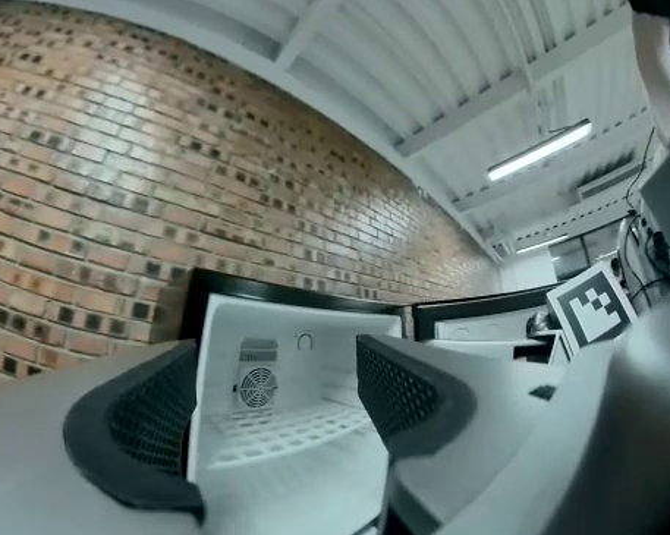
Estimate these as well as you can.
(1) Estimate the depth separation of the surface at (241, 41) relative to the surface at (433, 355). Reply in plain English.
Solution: It's 90 cm farther away.
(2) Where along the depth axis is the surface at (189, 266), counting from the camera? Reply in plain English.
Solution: 58 cm.
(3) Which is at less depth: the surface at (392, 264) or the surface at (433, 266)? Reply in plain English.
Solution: Going with the surface at (392, 264).
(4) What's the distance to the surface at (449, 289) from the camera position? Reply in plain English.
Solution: The surface at (449, 289) sits about 220 cm away.
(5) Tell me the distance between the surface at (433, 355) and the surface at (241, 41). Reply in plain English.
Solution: That's roughly 194 cm.
